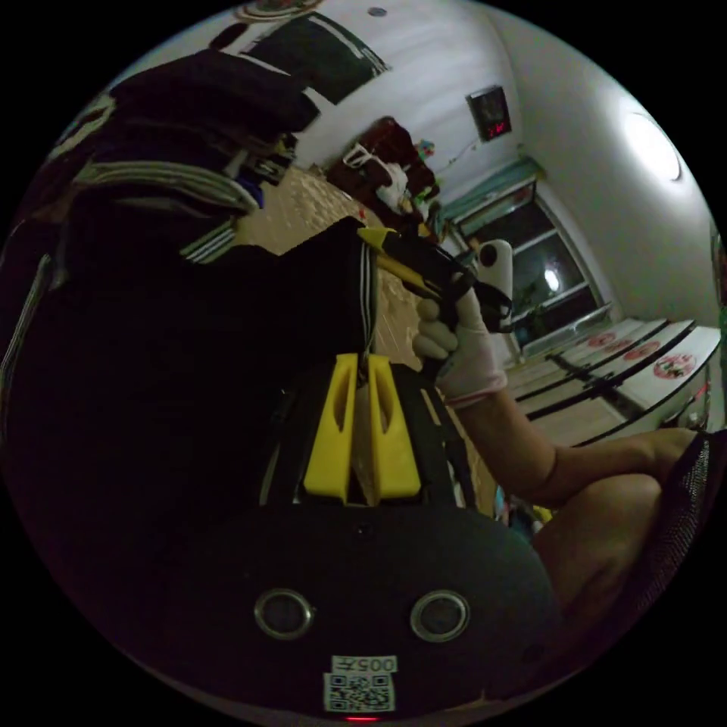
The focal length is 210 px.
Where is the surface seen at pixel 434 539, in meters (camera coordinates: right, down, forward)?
(0.017, 0.044, 0.043)

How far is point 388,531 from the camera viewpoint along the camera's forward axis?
0.046m

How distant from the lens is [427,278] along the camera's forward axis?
15.8cm

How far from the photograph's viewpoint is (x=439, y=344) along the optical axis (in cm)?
19.3

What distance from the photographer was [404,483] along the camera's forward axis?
0.063m

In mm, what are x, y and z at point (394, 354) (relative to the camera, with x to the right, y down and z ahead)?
(63, -37, 501)

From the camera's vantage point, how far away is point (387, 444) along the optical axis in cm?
7.5

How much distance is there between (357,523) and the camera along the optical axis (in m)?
0.048

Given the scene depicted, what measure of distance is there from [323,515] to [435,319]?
0.598 feet

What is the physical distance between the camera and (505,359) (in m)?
2.764

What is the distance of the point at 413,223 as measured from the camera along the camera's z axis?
214.9cm

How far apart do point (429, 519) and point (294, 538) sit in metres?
0.036

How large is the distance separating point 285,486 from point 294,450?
14mm

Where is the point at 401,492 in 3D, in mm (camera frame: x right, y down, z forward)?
(11, 39, 61)

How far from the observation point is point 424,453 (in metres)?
0.072
